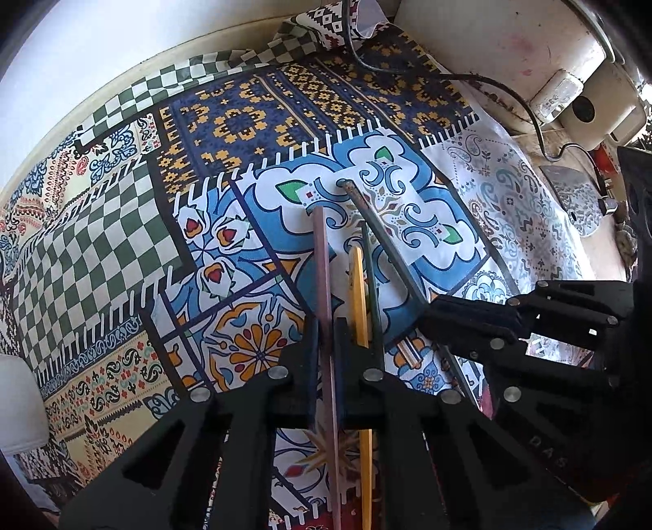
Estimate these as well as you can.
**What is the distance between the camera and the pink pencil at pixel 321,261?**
The depth is 0.132 metres.

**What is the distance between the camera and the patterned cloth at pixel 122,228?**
The depth is 0.117 metres.

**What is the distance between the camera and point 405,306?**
The depth is 0.134 metres.

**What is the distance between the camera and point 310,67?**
The depth is 0.196 metres.

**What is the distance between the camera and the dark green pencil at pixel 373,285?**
The depth is 0.134 metres.

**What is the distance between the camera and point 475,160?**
The depth is 0.183 metres.

